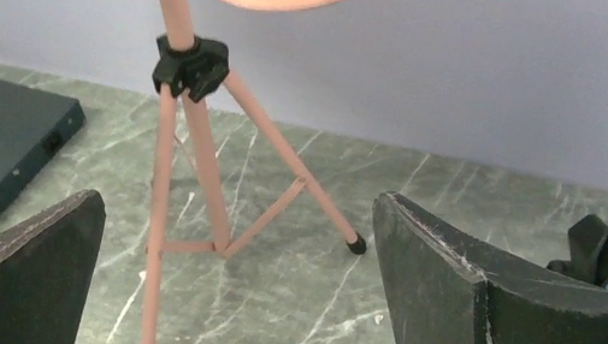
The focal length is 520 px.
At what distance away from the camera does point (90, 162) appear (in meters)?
0.709

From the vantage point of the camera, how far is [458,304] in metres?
0.091

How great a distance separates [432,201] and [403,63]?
0.570 feet

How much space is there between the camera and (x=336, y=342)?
545 millimetres

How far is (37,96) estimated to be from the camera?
73.9 centimetres

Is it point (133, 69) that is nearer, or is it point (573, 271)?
point (573, 271)

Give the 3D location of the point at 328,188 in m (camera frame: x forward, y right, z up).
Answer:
(0.678, 0.029, -0.020)

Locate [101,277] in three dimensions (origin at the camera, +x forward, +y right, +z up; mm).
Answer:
(590, -233, -121)

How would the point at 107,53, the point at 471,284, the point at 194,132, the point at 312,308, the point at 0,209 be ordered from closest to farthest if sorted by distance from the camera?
1. the point at 471,284
2. the point at 194,132
3. the point at 312,308
4. the point at 0,209
5. the point at 107,53

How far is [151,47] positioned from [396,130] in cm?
37.5

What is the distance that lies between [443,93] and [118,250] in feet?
1.441

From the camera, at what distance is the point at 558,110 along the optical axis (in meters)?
0.625

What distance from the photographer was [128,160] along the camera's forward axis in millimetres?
714

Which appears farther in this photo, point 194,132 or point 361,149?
point 361,149

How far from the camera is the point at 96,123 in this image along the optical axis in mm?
766

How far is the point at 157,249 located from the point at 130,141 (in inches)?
13.54

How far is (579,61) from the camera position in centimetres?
57.7

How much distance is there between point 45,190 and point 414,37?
0.516 m

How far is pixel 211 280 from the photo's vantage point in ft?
1.941

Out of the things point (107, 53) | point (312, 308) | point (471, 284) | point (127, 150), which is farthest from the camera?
point (107, 53)

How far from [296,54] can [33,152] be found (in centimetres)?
37.7

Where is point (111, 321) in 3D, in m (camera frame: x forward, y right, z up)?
(0.556, -0.208, -0.161)

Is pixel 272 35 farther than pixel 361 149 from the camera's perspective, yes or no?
No
